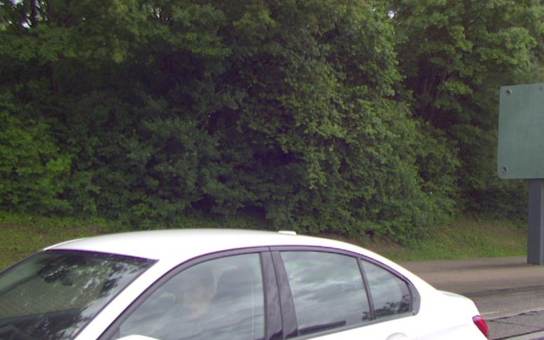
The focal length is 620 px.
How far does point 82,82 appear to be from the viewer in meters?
18.6

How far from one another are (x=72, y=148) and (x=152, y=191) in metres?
3.27

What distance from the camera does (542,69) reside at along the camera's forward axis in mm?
27326

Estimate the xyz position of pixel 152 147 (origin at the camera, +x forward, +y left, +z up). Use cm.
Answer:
(1704, 327, 59)

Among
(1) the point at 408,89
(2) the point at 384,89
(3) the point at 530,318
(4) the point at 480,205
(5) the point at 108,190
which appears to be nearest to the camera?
(3) the point at 530,318

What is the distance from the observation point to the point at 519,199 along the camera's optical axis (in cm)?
3232

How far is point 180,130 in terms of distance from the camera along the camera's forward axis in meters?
17.0

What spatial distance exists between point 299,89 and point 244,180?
353 cm

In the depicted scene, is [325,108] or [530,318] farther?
[325,108]

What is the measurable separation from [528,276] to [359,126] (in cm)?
618

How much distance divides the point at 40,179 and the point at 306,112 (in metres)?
7.46

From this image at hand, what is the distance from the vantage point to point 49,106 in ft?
59.6

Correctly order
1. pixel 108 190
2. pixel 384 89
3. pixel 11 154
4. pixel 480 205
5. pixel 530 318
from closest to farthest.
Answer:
pixel 530 318, pixel 11 154, pixel 108 190, pixel 384 89, pixel 480 205

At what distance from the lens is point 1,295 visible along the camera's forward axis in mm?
3128

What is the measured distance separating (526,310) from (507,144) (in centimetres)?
1262

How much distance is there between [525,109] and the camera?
22.3 meters

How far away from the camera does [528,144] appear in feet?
72.6

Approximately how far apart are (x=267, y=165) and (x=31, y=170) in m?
8.76

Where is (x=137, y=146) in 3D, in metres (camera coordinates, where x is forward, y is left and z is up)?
(16.69, 3.61, 0.59)

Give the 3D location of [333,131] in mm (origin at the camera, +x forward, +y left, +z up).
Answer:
(18270, -1753, 1048)

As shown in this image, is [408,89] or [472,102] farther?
[472,102]

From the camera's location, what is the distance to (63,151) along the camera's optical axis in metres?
17.2

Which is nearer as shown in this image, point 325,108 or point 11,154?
point 11,154
